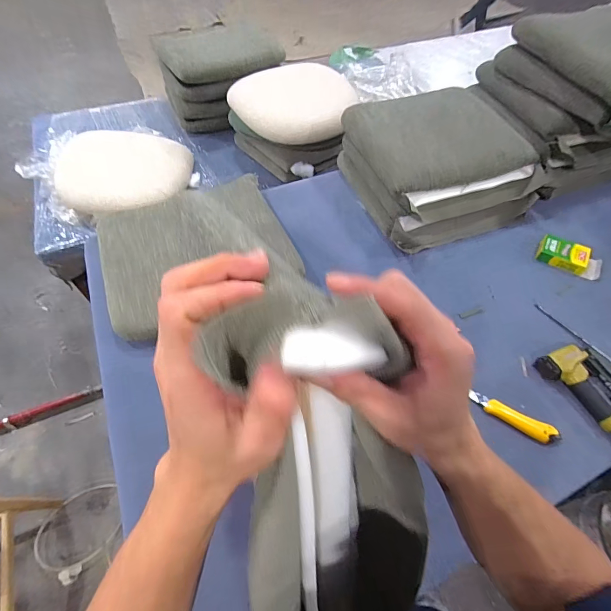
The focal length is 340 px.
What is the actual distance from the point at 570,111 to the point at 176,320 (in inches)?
49.90

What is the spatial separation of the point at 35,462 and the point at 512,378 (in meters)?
1.632

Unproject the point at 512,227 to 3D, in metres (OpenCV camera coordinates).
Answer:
(0.602, -0.227, 0.996)

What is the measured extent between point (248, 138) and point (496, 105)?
85.9 centimetres

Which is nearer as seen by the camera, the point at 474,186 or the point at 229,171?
the point at 474,186

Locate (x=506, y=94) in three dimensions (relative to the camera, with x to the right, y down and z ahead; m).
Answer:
(0.637, -0.670, 1.083)

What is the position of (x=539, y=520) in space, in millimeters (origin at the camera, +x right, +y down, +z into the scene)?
(180, 165, 262)

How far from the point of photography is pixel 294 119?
3.645 feet

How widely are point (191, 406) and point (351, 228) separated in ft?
2.841

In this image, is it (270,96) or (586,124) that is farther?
(270,96)

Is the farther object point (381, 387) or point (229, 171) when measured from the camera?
point (229, 171)

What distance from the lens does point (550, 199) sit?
3.494ft

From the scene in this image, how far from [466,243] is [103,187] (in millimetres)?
1115

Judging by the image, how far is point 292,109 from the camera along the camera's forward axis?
110.7 centimetres

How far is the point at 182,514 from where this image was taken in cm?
20.4

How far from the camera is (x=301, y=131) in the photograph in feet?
3.685

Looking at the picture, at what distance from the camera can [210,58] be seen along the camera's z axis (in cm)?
125.0

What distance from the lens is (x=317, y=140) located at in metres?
1.144

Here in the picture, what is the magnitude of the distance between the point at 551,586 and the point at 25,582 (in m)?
1.486

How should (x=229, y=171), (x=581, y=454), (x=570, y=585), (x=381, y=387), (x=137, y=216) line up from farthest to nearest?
(x=229, y=171) > (x=137, y=216) > (x=581, y=454) > (x=570, y=585) > (x=381, y=387)

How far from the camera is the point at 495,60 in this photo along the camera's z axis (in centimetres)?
107.9

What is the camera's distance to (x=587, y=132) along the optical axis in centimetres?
94.1

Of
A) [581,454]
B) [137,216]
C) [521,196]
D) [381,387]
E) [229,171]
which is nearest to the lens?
[381,387]
